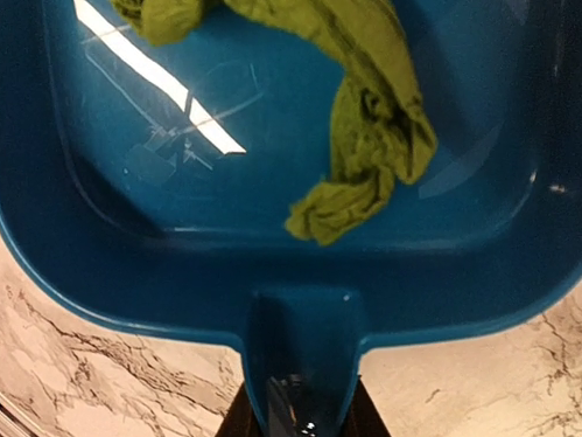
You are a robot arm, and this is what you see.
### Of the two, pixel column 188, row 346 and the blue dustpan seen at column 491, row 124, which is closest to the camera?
the blue dustpan seen at column 491, row 124

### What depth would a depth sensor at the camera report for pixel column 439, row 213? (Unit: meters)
0.089 m

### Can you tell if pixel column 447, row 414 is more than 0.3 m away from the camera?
no

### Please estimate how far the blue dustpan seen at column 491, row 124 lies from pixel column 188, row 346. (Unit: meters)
0.114 m

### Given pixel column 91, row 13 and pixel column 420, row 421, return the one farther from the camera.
pixel column 420, row 421

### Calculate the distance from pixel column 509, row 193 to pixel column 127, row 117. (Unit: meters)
0.091 m

